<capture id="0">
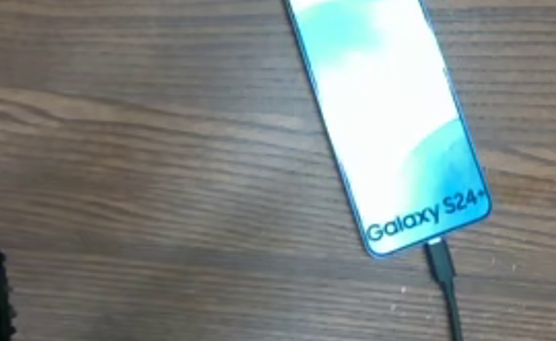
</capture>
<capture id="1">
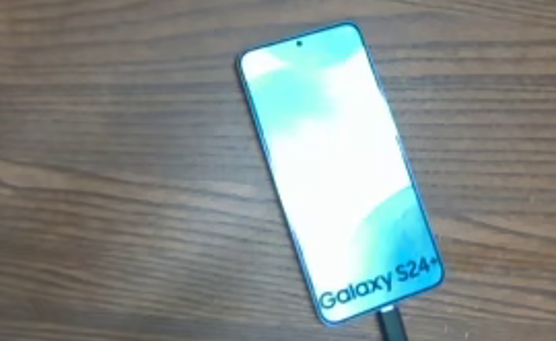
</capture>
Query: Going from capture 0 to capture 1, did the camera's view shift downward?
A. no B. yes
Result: A
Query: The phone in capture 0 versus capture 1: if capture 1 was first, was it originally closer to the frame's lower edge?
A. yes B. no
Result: A
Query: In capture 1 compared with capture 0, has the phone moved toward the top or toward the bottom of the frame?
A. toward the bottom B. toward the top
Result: A
